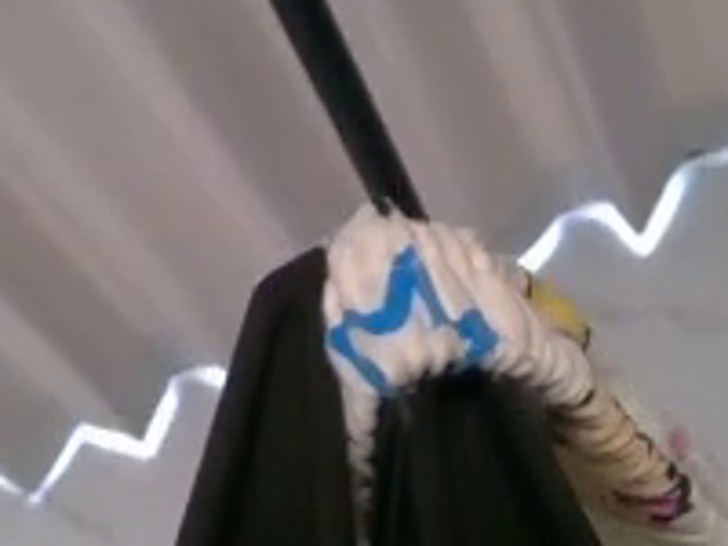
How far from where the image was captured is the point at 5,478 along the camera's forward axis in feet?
5.354

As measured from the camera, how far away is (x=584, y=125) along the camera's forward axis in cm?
145.4

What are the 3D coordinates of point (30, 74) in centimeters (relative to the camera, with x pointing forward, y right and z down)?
(119.0, -34.2, -20.0)

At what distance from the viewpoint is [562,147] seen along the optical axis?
1.470 m

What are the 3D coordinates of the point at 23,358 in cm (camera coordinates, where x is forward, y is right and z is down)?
(148.5, -44.0, 11.2)

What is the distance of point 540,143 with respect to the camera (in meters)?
1.462

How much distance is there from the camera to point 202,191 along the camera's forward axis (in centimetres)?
137.0

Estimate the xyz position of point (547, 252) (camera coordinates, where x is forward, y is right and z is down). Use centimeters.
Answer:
(155.0, 22.7, -2.2)

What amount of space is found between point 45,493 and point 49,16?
72.7 centimetres

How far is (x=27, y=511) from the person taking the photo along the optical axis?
5.210 feet

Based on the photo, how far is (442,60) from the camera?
1341 mm

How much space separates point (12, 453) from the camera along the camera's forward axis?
1.613 metres

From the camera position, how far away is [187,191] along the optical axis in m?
1.365

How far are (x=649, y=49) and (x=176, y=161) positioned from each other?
1.827ft
